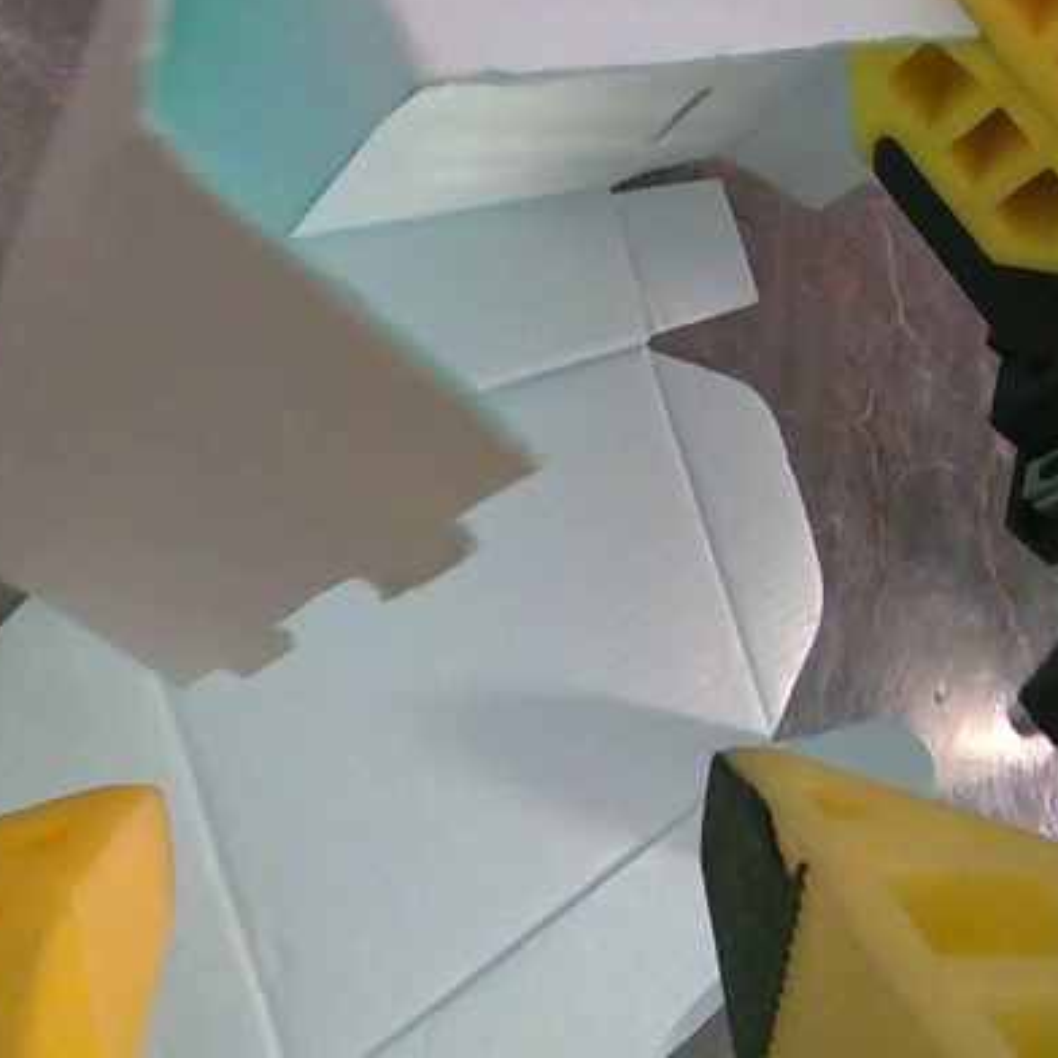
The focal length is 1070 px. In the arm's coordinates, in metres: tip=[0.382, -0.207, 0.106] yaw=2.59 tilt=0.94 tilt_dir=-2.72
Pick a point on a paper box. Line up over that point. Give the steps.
Paper box: at (462, 654)
Going straight down, the gripper lands at: (89, 772)
Error right in the picture ≈ 0.074 m
Error up in the picture ≈ 0.020 m
Picture right, in the arm's axes = (cos(yaw), sin(yaw)) = (cos(2.59), sin(2.59)) = (-0.852, 0.524)
Picture up, in the arm's axes = (-sin(yaw), cos(yaw)) = (-0.524, -0.852)
Move = error right · picture right + error up · picture up = 0.074 · (-0.852, 0.524) + 0.020 · (-0.524, -0.852) = (-0.074, 0.022) m
Goal = tip + move = (0.382, -0.207) + (-0.074, 0.022) = (0.308, -0.185) m
Distance to move = √((-0.074)² + 0.022²) = 0.077 m
Lined up to begin with (within 0.02 m)? 0.077 ≥ 0.02, so no
